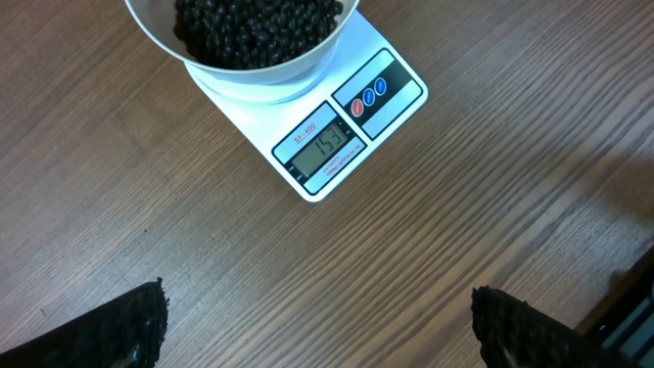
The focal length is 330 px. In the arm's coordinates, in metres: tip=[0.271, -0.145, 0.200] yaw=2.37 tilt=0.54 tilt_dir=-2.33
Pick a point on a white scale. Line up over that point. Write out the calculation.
White scale: at (317, 121)
Where the gripper would land: (328, 241)
Gap right in the image ≈ -0.011 m
Gap up in the image ≈ 0.106 m
Image right, in the arm's axes = (cos(yaw), sin(yaw)) = (cos(2.37), sin(2.37)) = (-0.717, 0.697)
Image up, in the arm's axes = (-sin(yaw), cos(yaw)) = (-0.697, -0.717)
Move = gap right × image right + gap up × image up = -0.011 × (-0.717, 0.697) + 0.106 × (-0.697, -0.717) = (-0.066, -0.084) m
New position = tip + move = (0.271, -0.145) + (-0.066, -0.084) = (0.205, -0.229) m
Distance to move = √((-0.066)² + (-0.084)²) = 0.107 m
Lined up before the move (within 0.02 m)? 0.107 ≥ 0.02, so no
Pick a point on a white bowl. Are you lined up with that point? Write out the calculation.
White bowl: at (153, 16)
Where the gripper would land: (328, 241)
Gap right in the image ≈ -0.126 m
Gap up in the image ≈ 0.164 m
Image right, in the arm's axes = (cos(yaw), sin(yaw)) = (cos(2.37), sin(2.37)) = (-0.717, 0.697)
Image up, in the arm's axes = (-sin(yaw), cos(yaw)) = (-0.697, -0.717)
Move = gap right × image right + gap up × image up = -0.126 × (-0.717, 0.697) + 0.164 × (-0.697, -0.717) = (-0.024, -0.205) m
New position = tip + move = (0.271, -0.145) + (-0.024, -0.205) = (0.247, -0.350) m
Distance to move = √((-0.024)² + (-0.205)²) = 0.206 m
Lined up (within 0.02 m)? 0.206 ≥ 0.02, so no
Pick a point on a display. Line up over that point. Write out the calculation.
Display: at (330, 141)
Where the gripper would land: (328, 241)
Gap right in the image ≈ 0.001 m
Gap up in the image ≈ 0.088 m
Image right, in the arm's axes = (cos(yaw), sin(yaw)) = (cos(2.37), sin(2.37)) = (-0.717, 0.697)
Image up, in the arm's axes = (-sin(yaw), cos(yaw)) = (-0.697, -0.717)
Move = gap right × image right + gap up × image up = 0.001 × (-0.717, 0.697) + 0.088 × (-0.697, -0.717) = (-0.062, -0.062) m
New position = tip + move = (0.271, -0.145) + (-0.062, -0.062) = (0.209, -0.207) m
Distance to move = √((-0.062)² + (-0.062)²) = 0.088 m
Lined up before the move (within 0.02 m)? 0.088 ≥ 0.02, so no
